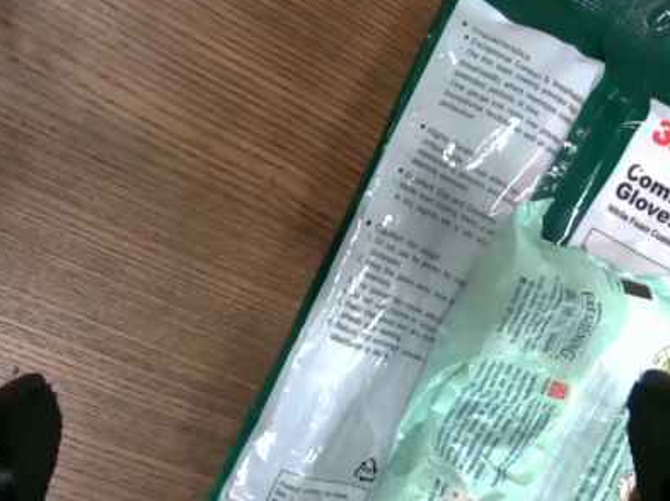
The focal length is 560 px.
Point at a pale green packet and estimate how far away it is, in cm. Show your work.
Location: (560, 328)
Edges: (436, 345), (614, 430)
Span in the image = √((614 - 436)² + (430 - 345)²) = 197 px
Actual span ≈ 5.6 cm
Distance = focal length × actual span / span in the image = 560 × 5.6 / 197 = 15.9 cm
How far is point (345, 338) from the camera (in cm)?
18.3
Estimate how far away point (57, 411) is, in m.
0.095
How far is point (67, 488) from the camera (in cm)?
17.8
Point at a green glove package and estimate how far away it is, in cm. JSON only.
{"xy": [606, 96], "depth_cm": 18.0}
